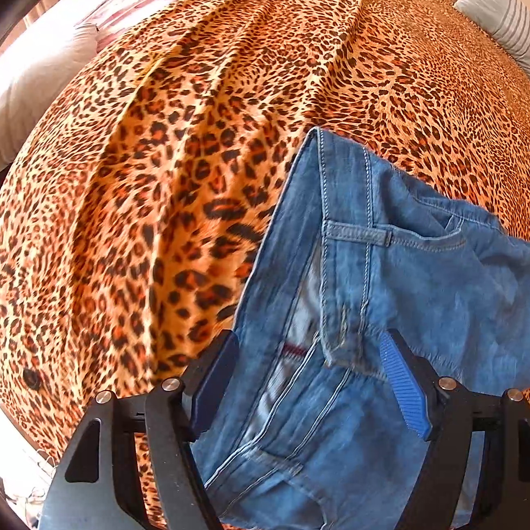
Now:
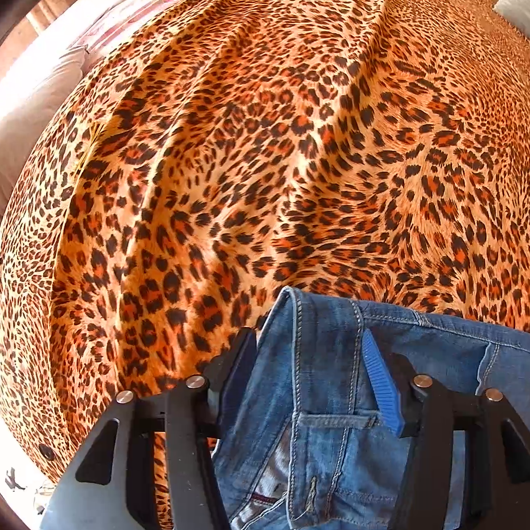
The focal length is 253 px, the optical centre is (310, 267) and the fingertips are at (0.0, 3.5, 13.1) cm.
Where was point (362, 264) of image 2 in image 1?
[357, 133]
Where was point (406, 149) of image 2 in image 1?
[378, 82]
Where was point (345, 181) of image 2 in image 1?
[341, 91]
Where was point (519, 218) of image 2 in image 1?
[465, 132]
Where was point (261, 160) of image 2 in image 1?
[290, 76]
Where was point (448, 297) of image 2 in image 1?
[419, 165]
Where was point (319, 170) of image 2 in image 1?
[327, 82]
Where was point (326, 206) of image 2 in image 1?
[331, 102]
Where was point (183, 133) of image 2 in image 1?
[237, 57]
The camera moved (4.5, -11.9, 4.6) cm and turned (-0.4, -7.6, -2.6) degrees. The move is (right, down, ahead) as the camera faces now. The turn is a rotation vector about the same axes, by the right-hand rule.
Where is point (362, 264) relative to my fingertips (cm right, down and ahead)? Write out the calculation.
Same point in image 1: (357, 133)
Lens distortion: too large to triangulate
Depth by eye ≈ 15.0 cm
Right of the camera = (x - centre x) × depth / focal length = (362 - 310) × 15.0 / 253 = 3.1 cm
Down from the camera = (y - centre y) × depth / focal length = (264 - 267) × 15.0 / 253 = -0.2 cm
Offset = (right, down, depth) - fingertips = (3.1, -0.2, 15.0) - (0.0, 3.5, 13.1) = (3.1, -3.7, 1.9) cm
If I closed now, would that point be between the fingertips? no
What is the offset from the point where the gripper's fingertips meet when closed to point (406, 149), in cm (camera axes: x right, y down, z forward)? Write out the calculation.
Same point in image 1: (378, 82)
Lens distortion: too large to triangulate
Depth by eye ≈ 15.9 cm
Right of the camera ≈ 7.0 cm
Down from the camera ≈ -8.5 cm
Offset = (right, down, depth) - fingertips = (7.0, -8.5, 15.9) - (0.0, 3.5, 13.1) = (7.0, -12.0, 2.8) cm
If I closed now, would that point be between the fingertips? no
